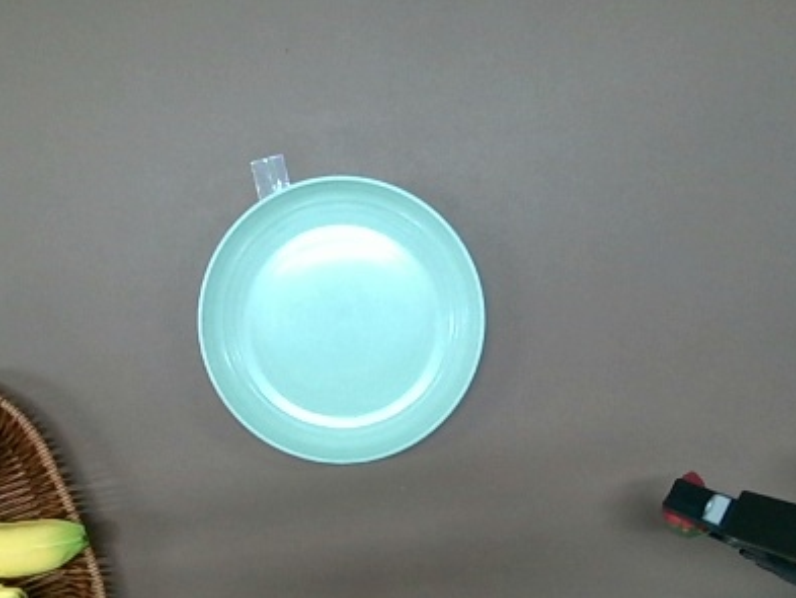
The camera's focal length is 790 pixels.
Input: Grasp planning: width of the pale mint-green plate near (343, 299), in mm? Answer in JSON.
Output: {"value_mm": 197}
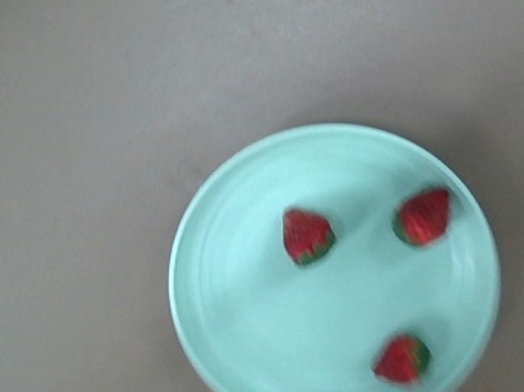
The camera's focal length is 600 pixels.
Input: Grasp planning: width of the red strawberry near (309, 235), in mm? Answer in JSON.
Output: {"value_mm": 30}
